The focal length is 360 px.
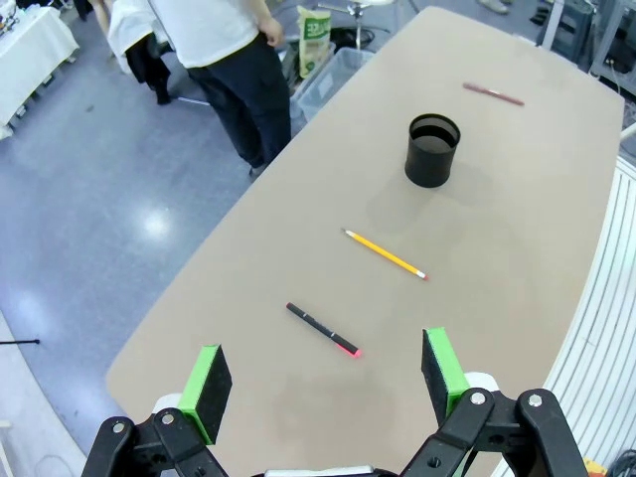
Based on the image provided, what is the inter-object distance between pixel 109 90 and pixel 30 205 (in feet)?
3.694

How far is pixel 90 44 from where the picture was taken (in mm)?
2942

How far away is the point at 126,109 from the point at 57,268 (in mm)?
1247

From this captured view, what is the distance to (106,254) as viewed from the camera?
1795mm

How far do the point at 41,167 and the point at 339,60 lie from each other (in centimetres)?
242.4

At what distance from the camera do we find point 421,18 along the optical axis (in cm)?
80.1

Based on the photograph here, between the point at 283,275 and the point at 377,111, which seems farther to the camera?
the point at 377,111

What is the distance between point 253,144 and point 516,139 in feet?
4.062

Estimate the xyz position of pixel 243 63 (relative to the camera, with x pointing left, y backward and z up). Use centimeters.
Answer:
(24.4, -105.4, 59.8)

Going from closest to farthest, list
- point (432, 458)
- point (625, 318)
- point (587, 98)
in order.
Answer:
point (432, 458), point (625, 318), point (587, 98)

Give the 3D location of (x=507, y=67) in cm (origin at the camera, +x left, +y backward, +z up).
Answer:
(-44.5, -69.6, 42.3)

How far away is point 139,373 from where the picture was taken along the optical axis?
541 millimetres

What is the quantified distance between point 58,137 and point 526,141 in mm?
3177

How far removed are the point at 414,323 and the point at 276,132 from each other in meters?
1.114

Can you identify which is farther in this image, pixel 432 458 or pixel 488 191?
pixel 488 191

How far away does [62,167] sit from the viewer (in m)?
2.179

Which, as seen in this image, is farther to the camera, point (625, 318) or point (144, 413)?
point (625, 318)

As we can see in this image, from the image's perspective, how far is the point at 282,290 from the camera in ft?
1.855

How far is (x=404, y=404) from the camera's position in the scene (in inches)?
18.57

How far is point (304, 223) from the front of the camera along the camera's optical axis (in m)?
0.608

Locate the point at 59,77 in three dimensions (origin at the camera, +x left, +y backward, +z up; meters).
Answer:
(2.753, -2.805, 1.798)

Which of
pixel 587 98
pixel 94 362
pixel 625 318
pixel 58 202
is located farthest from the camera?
pixel 58 202

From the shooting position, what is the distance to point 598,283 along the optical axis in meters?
0.607
